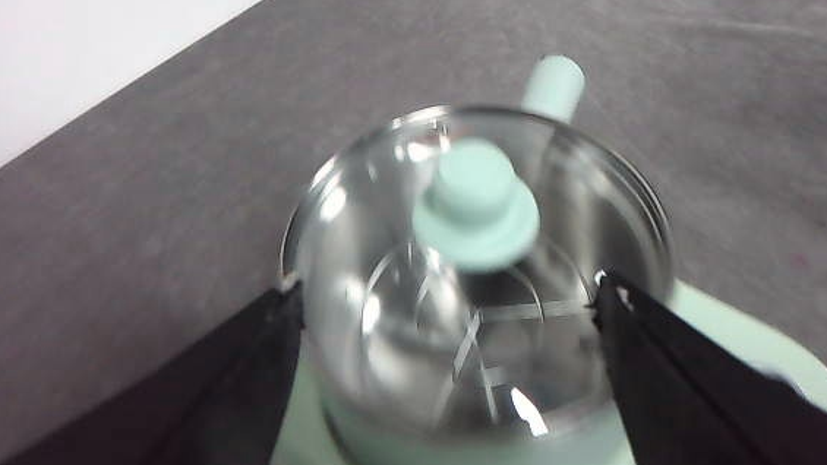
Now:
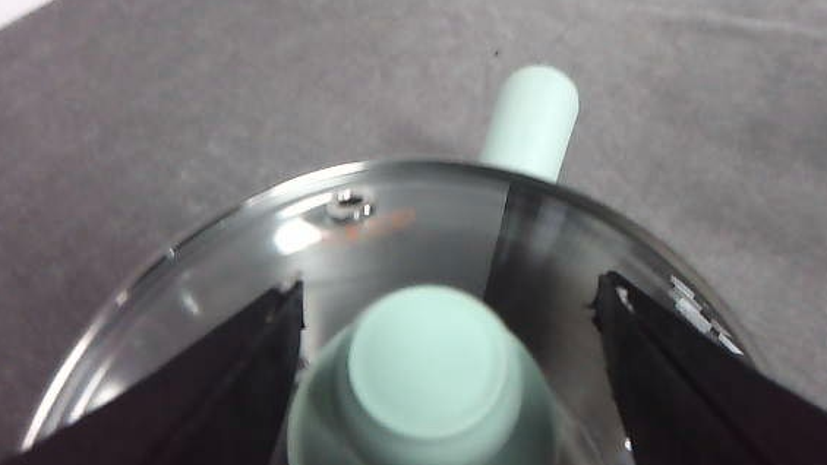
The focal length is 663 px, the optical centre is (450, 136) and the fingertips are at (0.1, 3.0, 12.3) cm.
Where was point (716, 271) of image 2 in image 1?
[704, 211]
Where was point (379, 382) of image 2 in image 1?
[452, 171]
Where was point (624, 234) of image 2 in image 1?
[598, 147]
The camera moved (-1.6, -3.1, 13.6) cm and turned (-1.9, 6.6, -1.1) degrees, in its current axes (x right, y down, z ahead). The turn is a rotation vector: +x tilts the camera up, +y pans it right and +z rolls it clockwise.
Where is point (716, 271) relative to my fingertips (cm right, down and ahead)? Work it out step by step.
In image 1: (704, 211)
Lens distortion: small
Corrected for the turn = (704, 211) rotated by (1.9, -6.6, 1.1) degrees = (618, 190)
Parallax in x = 618 − 716 = -98 px
Pixels from centre = 618 − 450 = 168 px
Depth = (focal length × move right − pixels from centre × move ahead) ÷ parallax = (663 × (-1.6) − 168 × 13.6) ÷ (-98) = (-1060.8 − 2284.8) ÷ (-98) = -3345.6 ÷ (-98) = 34.1 cm
Right of the camera = (x − centre x) × depth ÷ focal length = (716 − 450) × 34.1 ÷ 663 = 13.7 cm
Down from the camera = (y − centre y) × depth ÷ focal length = (271 − 136) × 34.1 ÷ 663 = 6.9 cm
Offset = (right, down, depth) − fingertips = (13.7, 6.9, 34.1) − (0.1, 3.0, 12.3) = (13.6, 3.9, 21.8) cm
If I closed now, would that point be between the fingertips? no
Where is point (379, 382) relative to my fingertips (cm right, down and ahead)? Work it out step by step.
In image 1: (452, 171)
Lens distortion: small
Corrected for the turn = (452, 171) rotated by (1.9, -6.6, 1.1) degrees = (375, 148)
Parallax in y = 148 − 382 = -234 px
Pixels from centre = 148 − 136 = 12 px
Depth = (focal length × move down − pixels from centre × move ahead) ÷ parallax = (663 × (-3.1) − 12 × 13.6) ÷ (-234) = (-2055.3 − 163.2) ÷ (-234) = -2218.5 ÷ (-234) = 9.5 cm
Right of the camera = (x − centre x) × depth ÷ focal length = (379 − 450) × 9.5 ÷ 663 = -1.0 cm
Down from the camera = (y − centre y) × depth ÷ focal length = (382 − 136) × 9.5 ÷ 663 = 3.5 cm
Offset = (right, down, depth) − fingertips = (-1.0, 3.5, 9.5) − (0.1, 3.0, 12.3) = (-1.1, 0.5, -2.8) cm
If I closed now, would that point be between the fingertips? maybe
